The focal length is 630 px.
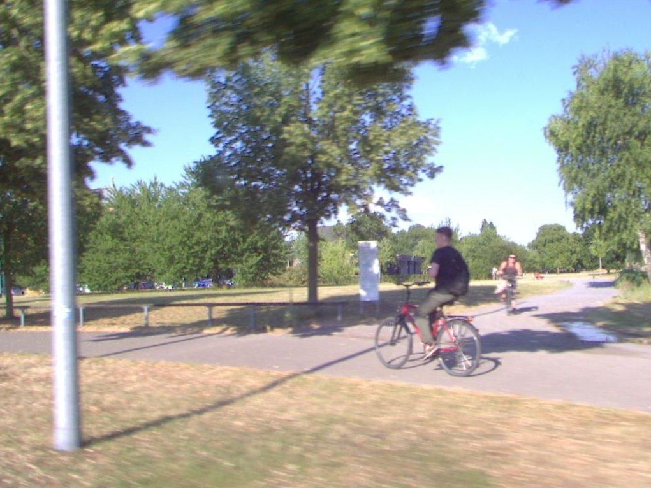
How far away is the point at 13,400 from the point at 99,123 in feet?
11.6

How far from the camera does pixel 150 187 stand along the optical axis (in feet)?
182

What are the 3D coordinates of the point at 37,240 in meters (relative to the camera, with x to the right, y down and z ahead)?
(-10.09, -0.10, 22.68)

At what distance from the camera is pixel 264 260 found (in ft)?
159

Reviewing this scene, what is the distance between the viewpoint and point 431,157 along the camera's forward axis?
17054 millimetres

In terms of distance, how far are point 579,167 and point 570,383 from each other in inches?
1015

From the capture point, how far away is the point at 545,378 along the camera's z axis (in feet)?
24.6

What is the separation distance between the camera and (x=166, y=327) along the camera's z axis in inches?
636

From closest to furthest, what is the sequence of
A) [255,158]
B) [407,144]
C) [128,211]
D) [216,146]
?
1. [255,158]
2. [407,144]
3. [216,146]
4. [128,211]

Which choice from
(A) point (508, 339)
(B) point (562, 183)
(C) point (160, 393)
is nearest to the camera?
(C) point (160, 393)

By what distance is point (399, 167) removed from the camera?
16002mm

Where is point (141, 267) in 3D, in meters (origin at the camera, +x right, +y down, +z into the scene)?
(-16.63, 2.10, 57.90)

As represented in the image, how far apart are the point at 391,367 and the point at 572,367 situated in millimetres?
2479

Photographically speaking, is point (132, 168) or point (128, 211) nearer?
point (132, 168)

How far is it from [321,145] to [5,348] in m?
8.08

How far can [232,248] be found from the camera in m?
46.4

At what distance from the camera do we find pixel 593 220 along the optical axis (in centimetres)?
3133

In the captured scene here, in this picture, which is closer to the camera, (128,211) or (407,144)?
(407,144)

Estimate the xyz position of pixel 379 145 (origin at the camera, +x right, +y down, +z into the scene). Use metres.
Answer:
(1.26, -2.18, 14.57)

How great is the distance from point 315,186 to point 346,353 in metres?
7.31

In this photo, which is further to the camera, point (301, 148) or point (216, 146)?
point (216, 146)

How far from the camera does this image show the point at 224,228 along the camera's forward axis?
45.6 meters

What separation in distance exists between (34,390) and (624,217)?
28.2m
